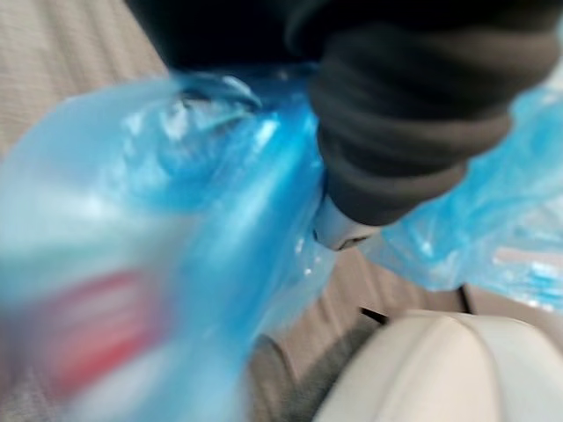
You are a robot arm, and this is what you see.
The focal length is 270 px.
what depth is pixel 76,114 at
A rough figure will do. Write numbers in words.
Ten centimetres.
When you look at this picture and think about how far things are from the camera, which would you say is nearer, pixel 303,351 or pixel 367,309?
Pixel 303,351.
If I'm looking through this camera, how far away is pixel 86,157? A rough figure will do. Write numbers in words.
Eight centimetres.
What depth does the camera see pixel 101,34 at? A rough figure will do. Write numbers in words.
Fifty-six centimetres.
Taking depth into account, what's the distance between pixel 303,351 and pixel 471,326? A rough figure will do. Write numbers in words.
Forty-nine centimetres.
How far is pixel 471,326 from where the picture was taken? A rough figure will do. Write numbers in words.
Seventy-six centimetres.
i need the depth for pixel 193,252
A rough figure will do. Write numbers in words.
Seven centimetres.
